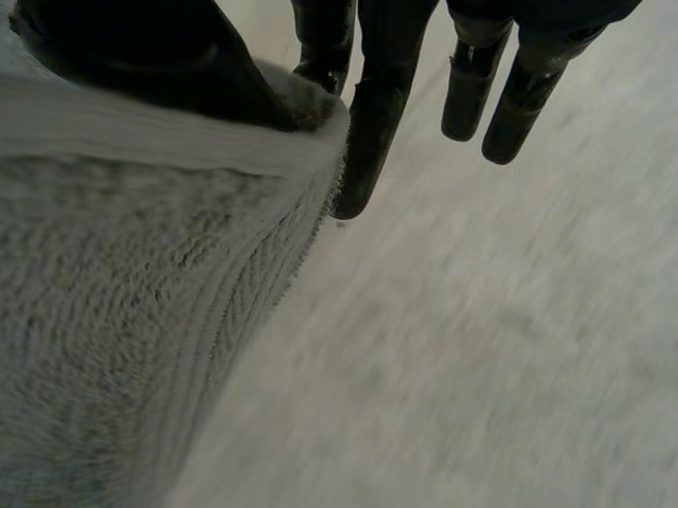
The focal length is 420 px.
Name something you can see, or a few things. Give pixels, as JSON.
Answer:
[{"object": "towel", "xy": [117, 318]}]

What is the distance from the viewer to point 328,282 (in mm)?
586

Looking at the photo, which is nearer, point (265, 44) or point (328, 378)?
point (328, 378)

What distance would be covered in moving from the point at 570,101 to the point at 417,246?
316 mm

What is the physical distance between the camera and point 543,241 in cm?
54.7

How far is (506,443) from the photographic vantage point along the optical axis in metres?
0.477

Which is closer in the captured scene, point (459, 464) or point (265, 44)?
point (459, 464)

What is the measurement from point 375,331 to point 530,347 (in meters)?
0.190

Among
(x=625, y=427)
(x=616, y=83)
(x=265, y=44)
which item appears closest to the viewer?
(x=625, y=427)

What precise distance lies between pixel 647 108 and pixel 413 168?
0.335m

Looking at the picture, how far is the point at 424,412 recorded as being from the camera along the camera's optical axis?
0.506 m

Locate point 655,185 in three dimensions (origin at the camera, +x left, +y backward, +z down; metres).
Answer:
(-0.421, -0.544, -0.085)

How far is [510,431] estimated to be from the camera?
481 mm

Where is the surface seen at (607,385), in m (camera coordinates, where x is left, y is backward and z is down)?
(-0.314, -0.477, 0.156)

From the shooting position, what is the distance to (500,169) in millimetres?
593

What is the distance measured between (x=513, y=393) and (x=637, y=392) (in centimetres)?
13.4

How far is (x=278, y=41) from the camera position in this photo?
76.7cm

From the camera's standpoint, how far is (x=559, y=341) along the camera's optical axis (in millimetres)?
502
